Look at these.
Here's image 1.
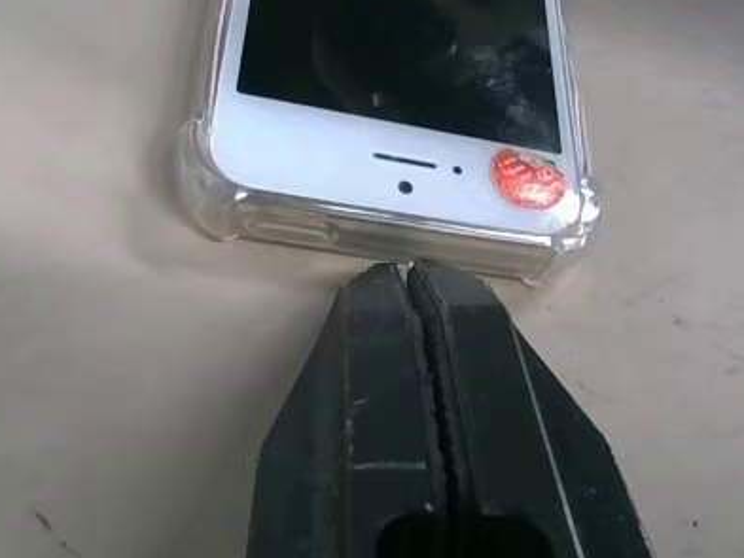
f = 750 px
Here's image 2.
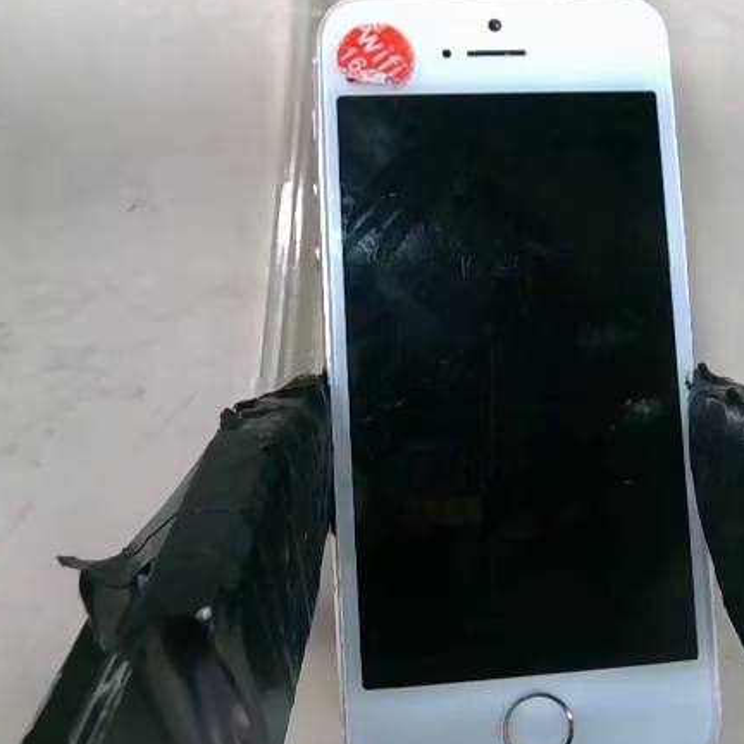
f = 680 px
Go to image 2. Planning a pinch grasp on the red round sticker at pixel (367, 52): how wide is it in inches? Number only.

0.4

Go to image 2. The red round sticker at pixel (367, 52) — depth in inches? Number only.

4.0

